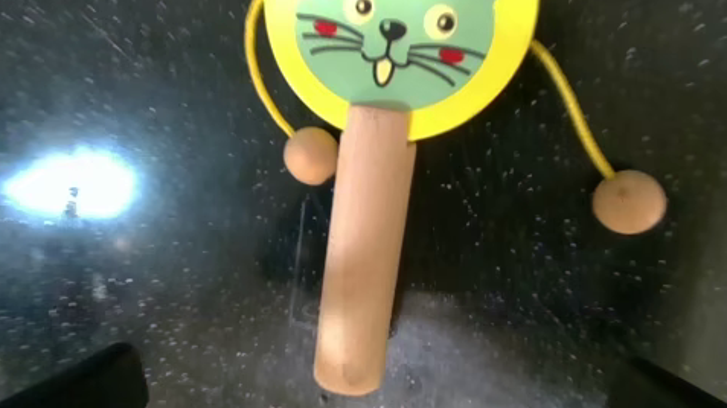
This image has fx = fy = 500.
<question>Which one is more distant from the lens: the rattle drum at (389, 93) or the spot at pixel (14, 285)? Reply in plain English.</question>
<answer>The spot at pixel (14, 285), I'd say.</answer>
<question>What's the distance to the spot at pixel (500, 157) from the camera position? (Unit: inches) Reply in plain English.</question>
<answer>The depth is 4.0 in.</answer>
<question>Say how far the spot at pixel (628, 353) is from the rattle drum at (389, 93). (Unit: inches) Reply in plain English.</question>
<answer>3.0 in or so.</answer>
